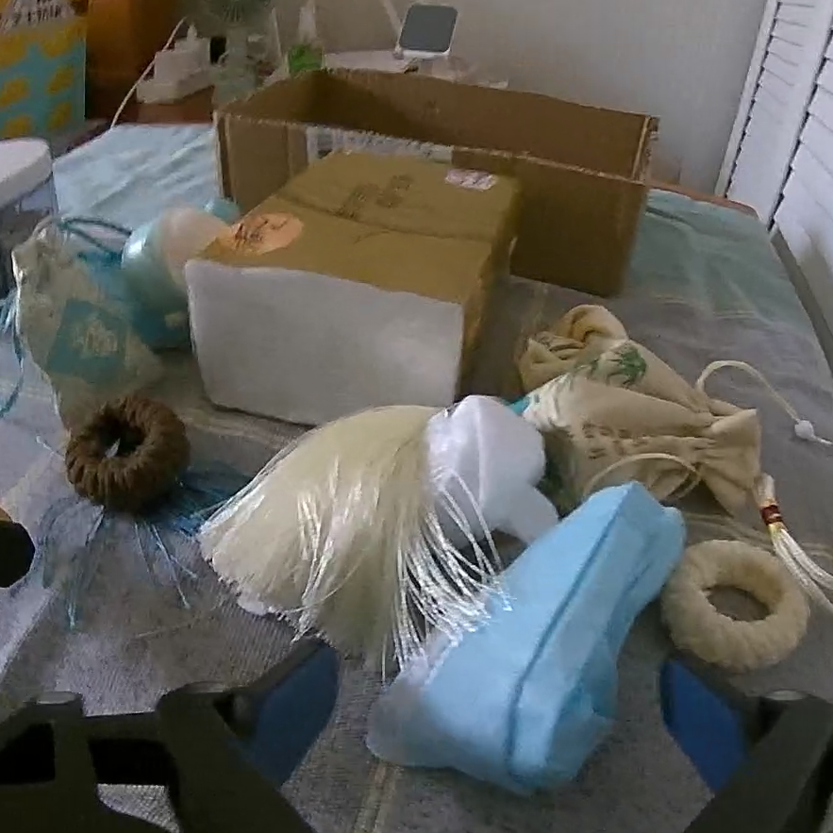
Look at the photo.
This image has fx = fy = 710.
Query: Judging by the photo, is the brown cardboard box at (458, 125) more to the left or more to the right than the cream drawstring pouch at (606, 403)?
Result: left
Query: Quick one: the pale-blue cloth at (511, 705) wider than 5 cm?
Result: nope
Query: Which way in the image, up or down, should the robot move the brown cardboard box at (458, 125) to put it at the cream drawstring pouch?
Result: down
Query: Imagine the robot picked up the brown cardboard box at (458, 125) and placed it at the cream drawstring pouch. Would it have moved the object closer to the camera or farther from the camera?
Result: closer
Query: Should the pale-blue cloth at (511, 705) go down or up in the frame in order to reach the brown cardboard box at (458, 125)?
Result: up
